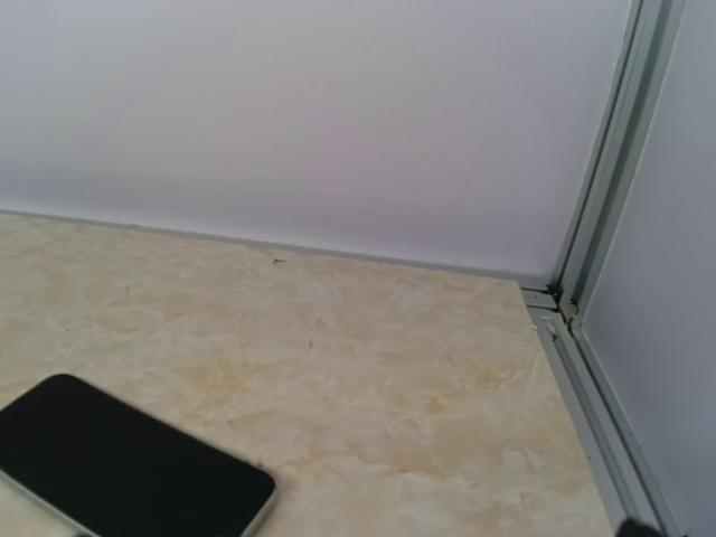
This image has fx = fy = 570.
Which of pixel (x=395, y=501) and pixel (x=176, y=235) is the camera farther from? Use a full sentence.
Of the pair pixel (x=395, y=501) and pixel (x=176, y=235), the one farther out is pixel (x=176, y=235).
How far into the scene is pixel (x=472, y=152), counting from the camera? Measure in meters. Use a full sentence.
Judging by eye, pixel (x=472, y=152) is 0.466 meters from the camera.
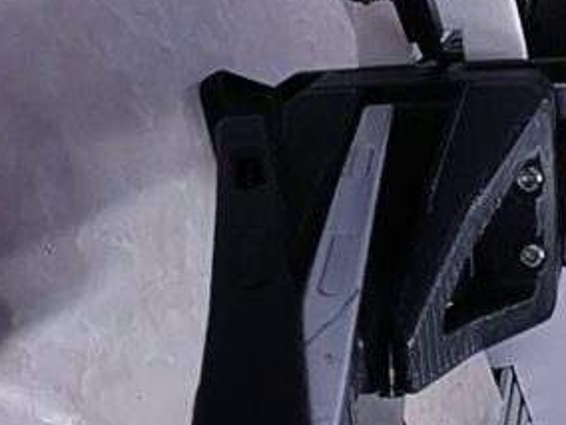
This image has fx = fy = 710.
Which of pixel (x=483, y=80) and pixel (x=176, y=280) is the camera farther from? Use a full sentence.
Of the pair pixel (x=483, y=80) and pixel (x=176, y=280), the one farther out is pixel (x=176, y=280).
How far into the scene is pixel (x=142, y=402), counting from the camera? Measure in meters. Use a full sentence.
Judging by eye, pixel (x=142, y=402) is 0.239 meters from the camera.
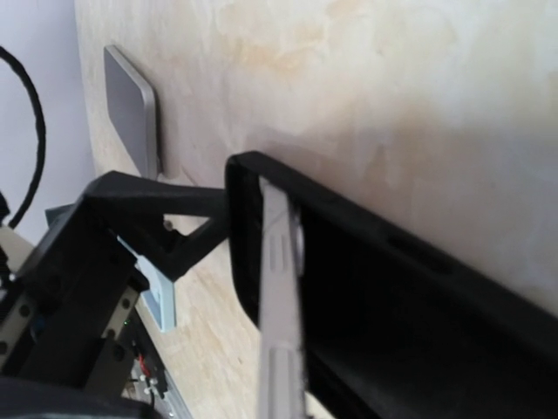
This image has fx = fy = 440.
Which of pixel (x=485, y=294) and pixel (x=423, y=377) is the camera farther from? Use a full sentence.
Of the pair pixel (x=485, y=294) and pixel (x=423, y=377), the one farther out is pixel (x=423, y=377).
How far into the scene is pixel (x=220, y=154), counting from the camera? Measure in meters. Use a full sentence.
Judging by eye, pixel (x=220, y=154) is 0.209 meters from the camera.
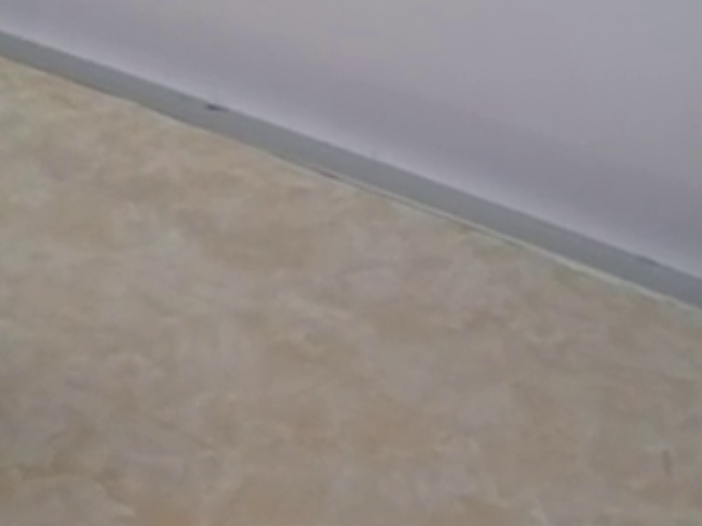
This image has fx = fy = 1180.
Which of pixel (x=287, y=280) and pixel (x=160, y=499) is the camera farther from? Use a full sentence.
Of the pair pixel (x=287, y=280) and pixel (x=160, y=499), the one farther out is pixel (x=287, y=280).
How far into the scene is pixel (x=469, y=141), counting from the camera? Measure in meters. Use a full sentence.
Judging by eye, pixel (x=469, y=141) is 0.575 meters from the camera.
